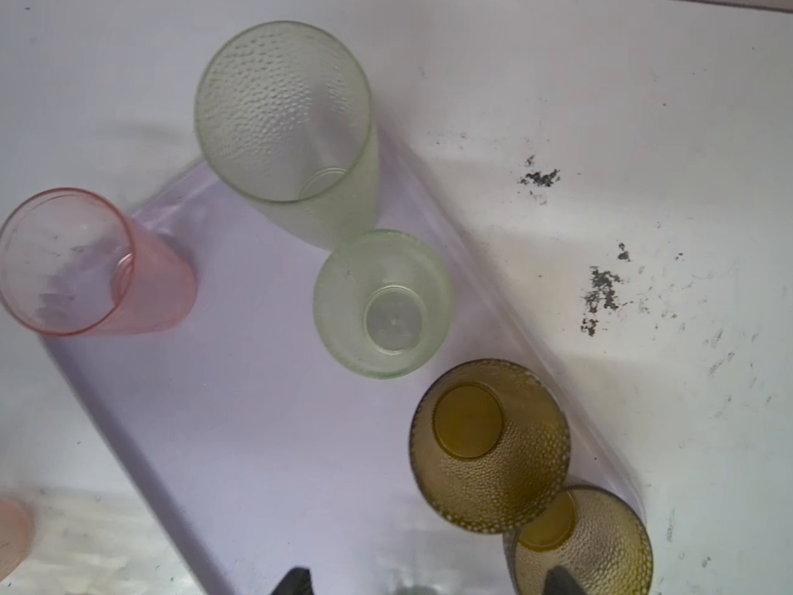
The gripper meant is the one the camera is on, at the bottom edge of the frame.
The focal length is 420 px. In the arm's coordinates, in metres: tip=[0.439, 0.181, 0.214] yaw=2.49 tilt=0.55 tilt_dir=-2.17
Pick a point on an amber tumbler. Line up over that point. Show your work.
Amber tumbler: at (490, 432)
Where the gripper would land: (431, 482)
Gap right in the image: about 0.039 m
Gap up in the image: about 0.013 m
Image right, in the arm's axes = (cos(yaw), sin(yaw)) = (cos(2.49), sin(2.49)) = (-0.795, 0.606)
Image up, in the arm's axes = (-sin(yaw), cos(yaw)) = (-0.606, -0.795)
Move = gap right * image right + gap up * image up = 0.039 * (-0.795, 0.606) + 0.013 * (-0.606, -0.795) = (-0.039, 0.013) m
New position = tip + move = (0.439, 0.181) + (-0.039, 0.013) = (0.400, 0.194) m
Length of the move = sqrt((-0.039)^2 + 0.013^2) = 0.041 m
Lined up to begin with (within 0.02 m)? 0.041 >= 0.02, so no
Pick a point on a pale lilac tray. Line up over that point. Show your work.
Pale lilac tray: at (256, 440)
Where the gripper would land: (431, 482)
Gap right in the image: about -0.124 m
Gap up in the image: about 0.007 m
Image right, in the arm's axes = (cos(yaw), sin(yaw)) = (cos(2.49), sin(2.49)) = (-0.795, 0.606)
Image up, in the arm's axes = (-sin(yaw), cos(yaw)) = (-0.606, -0.795)
Move = gap right * image right + gap up * image up = -0.124 * (-0.795, 0.606) + 0.007 * (-0.606, -0.795) = (0.094, -0.081) m
New position = tip + move = (0.439, 0.181) + (0.094, -0.081) = (0.533, 0.100) m
Length of the move = sqrt(0.094^2 + (-0.081)^2) = 0.124 m
Lined up to begin with (within 0.02 m)? 0.124 >= 0.02, so no
